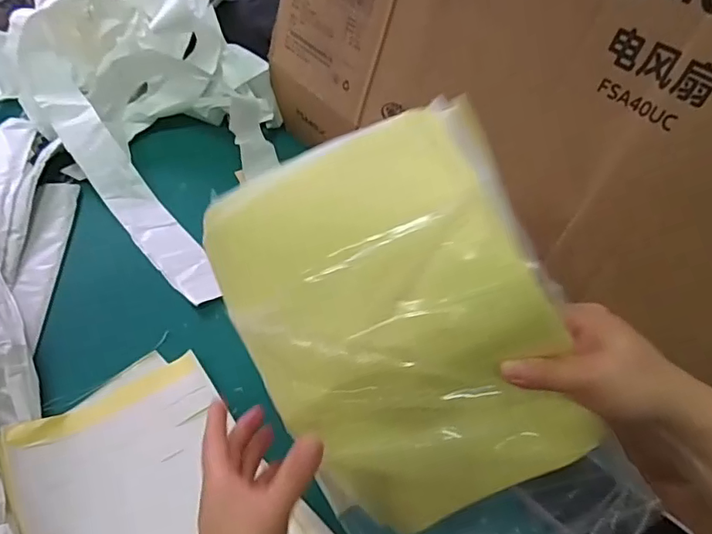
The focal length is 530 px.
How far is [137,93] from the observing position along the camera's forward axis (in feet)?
2.91

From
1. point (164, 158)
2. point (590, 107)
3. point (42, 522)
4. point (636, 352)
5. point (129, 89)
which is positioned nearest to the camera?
point (636, 352)

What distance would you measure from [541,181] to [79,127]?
623 millimetres

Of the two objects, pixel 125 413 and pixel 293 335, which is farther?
pixel 125 413

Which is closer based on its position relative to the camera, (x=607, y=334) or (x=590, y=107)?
(x=607, y=334)

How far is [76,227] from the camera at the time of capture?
2.255ft

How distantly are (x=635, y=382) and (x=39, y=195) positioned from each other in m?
0.73

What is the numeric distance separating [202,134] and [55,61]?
9.92 inches

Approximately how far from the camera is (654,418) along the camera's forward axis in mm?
309

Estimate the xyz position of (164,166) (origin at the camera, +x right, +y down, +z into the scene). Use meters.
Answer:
(-0.277, -0.143, 0.770)

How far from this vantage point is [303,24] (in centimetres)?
72.8

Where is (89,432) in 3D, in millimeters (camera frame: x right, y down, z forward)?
(-246, 153, 478)

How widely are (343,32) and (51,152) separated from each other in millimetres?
433

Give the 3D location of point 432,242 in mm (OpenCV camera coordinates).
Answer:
(46, -14, 321)

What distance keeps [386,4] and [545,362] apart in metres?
0.47

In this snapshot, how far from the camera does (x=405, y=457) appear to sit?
371 mm

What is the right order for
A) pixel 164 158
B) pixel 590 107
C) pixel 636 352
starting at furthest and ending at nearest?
pixel 164 158 → pixel 590 107 → pixel 636 352

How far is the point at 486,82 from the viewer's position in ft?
1.77

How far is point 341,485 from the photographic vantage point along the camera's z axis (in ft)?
1.25

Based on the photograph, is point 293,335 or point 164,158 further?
point 164,158

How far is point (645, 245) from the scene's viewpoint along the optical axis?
446mm

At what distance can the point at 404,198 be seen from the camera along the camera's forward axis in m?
0.34

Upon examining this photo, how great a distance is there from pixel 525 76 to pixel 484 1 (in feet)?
0.28
